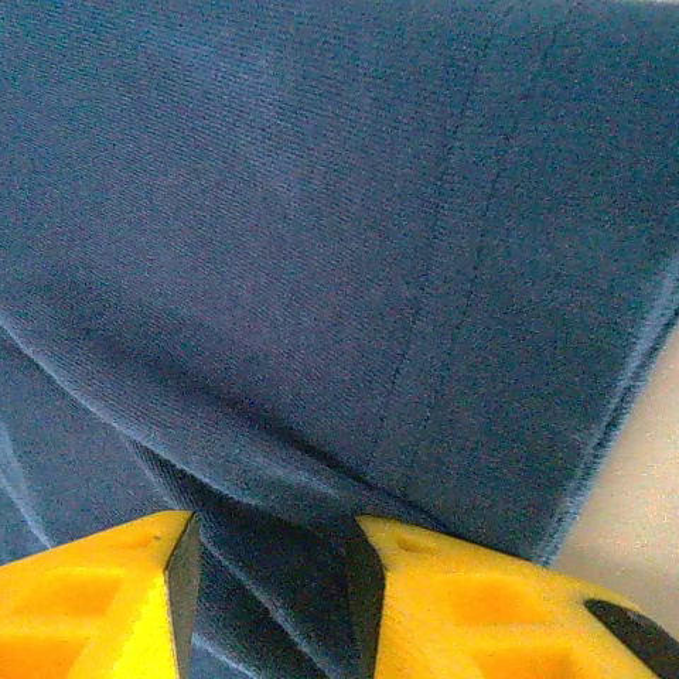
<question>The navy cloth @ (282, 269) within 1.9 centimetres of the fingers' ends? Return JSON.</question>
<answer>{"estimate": false}</answer>
